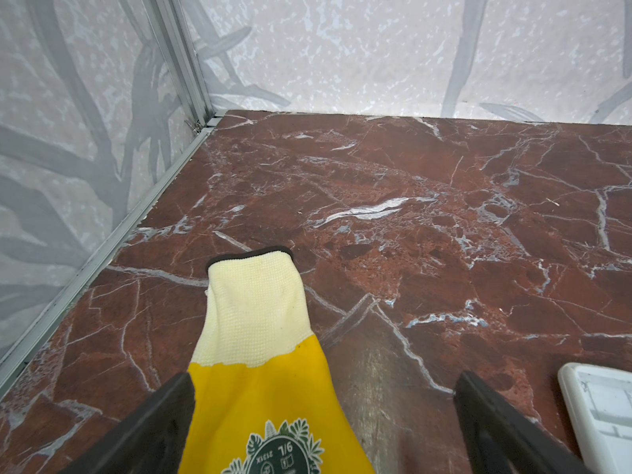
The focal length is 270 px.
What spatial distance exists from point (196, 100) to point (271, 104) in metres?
0.11

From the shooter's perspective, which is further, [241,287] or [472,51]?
[472,51]

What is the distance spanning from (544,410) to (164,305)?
25.3 cm

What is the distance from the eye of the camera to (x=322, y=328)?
0.18m

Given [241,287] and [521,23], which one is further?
[521,23]

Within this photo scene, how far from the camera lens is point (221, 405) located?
0.14 metres

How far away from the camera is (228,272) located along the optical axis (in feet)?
0.61

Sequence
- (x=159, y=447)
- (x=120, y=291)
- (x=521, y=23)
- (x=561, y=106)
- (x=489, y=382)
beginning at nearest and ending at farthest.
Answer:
(x=159, y=447), (x=489, y=382), (x=120, y=291), (x=521, y=23), (x=561, y=106)

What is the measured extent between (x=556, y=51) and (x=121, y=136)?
551 millimetres

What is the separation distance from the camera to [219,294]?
0.567ft

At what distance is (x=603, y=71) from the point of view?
1.085ft

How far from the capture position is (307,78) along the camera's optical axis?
1.304 feet

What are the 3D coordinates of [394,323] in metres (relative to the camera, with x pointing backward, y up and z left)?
(-0.184, -0.056, -0.055)

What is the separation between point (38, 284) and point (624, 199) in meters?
0.56

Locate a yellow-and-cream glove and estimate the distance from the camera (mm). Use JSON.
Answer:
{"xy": [254, 312], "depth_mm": 166}

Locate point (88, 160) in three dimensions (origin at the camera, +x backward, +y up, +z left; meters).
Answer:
(-0.292, 0.076, 0.243)

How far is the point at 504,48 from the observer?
334 mm

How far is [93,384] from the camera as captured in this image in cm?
17.1
